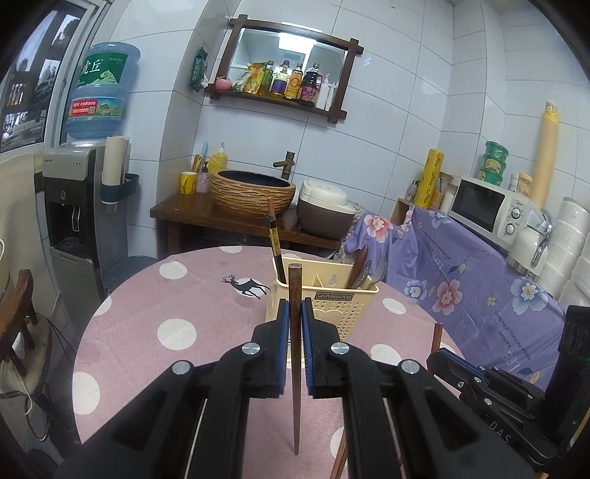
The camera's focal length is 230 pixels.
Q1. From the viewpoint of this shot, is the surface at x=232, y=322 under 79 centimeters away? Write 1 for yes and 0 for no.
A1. 1

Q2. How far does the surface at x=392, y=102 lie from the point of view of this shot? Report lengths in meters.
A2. 1.068 meters.

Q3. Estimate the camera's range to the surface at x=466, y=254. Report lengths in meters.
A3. 0.746 meters.

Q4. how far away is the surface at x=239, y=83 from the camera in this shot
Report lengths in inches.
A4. 35.2 inches.

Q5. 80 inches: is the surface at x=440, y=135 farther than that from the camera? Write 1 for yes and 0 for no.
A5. 0

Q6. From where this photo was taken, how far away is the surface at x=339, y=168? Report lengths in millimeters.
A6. 1234 millimeters.

